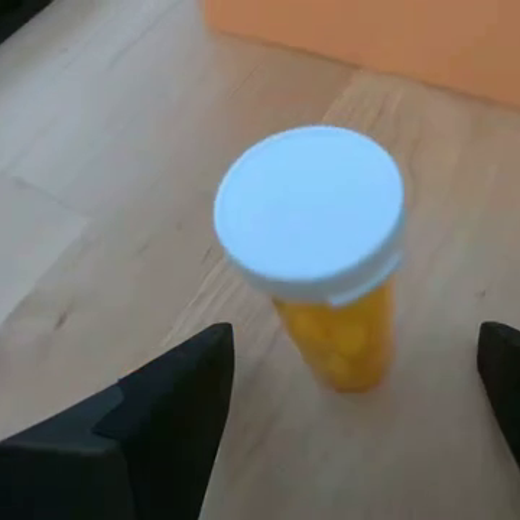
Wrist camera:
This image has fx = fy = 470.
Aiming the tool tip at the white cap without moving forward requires 10 mm left and 37 mm up.
